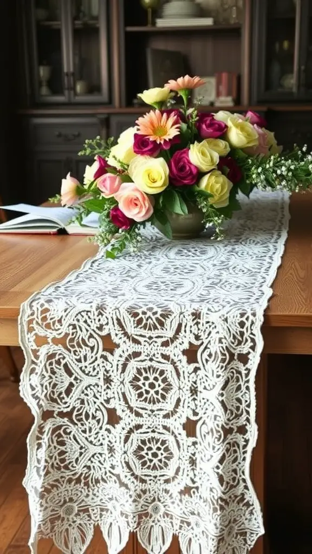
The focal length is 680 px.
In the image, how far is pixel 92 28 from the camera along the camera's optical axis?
3904mm

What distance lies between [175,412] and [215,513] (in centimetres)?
17

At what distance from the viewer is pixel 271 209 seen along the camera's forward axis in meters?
2.01

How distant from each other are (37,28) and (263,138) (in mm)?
2737

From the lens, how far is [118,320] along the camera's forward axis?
1.08 meters

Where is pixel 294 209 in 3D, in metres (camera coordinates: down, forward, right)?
(-0.20, 2.03, 0.41)

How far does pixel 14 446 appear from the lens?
213 centimetres

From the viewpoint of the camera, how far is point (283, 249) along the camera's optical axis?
4.78 ft

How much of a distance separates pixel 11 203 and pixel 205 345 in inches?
127

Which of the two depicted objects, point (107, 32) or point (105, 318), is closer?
point (105, 318)

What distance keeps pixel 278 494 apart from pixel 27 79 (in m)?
2.96

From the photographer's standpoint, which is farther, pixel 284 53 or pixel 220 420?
pixel 284 53

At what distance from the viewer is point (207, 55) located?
4.10 metres

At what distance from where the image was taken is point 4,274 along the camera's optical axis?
1.35m

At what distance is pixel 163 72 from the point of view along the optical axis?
3.99 meters

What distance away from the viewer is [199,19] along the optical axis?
12.5ft

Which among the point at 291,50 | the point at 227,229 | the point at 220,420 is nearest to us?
the point at 220,420

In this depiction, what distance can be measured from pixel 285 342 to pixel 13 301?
0.46 metres

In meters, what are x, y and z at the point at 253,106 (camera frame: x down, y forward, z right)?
(-0.95, 3.78, 0.54)

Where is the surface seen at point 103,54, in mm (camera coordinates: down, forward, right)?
(-1272, 3881, -298)

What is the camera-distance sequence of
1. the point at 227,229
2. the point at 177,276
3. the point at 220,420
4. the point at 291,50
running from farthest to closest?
1. the point at 291,50
2. the point at 227,229
3. the point at 177,276
4. the point at 220,420

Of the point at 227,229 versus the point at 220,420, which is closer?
the point at 220,420

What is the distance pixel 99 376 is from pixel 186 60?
11.0 ft
